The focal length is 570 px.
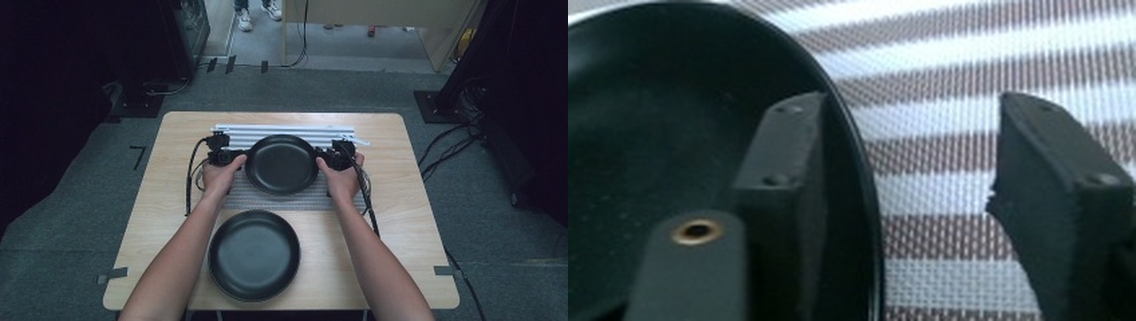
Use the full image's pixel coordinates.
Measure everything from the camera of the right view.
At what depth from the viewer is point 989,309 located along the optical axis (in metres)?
0.127

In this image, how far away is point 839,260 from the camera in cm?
10.0

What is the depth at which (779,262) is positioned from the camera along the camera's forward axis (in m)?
0.071

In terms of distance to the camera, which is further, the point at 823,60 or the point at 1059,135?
the point at 823,60

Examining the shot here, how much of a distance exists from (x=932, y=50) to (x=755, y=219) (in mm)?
109

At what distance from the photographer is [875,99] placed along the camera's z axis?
0.166 meters

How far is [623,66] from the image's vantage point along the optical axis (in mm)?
197

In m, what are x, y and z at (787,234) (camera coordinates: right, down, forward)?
(-0.008, 0.009, 0.070)

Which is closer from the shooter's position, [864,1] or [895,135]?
[895,135]

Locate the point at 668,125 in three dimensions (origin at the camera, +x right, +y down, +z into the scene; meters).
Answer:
(-0.059, -0.012, 0.184)

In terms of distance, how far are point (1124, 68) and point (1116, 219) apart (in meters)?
0.080

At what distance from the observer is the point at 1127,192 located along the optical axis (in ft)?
0.236

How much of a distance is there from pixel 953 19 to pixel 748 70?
2.52 inches

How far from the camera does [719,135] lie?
172 millimetres

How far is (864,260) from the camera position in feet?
0.317

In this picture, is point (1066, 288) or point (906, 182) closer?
point (1066, 288)

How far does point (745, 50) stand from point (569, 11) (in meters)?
0.145

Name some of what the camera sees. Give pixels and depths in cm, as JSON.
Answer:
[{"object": "plate", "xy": [576, 185], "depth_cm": 19.2}]
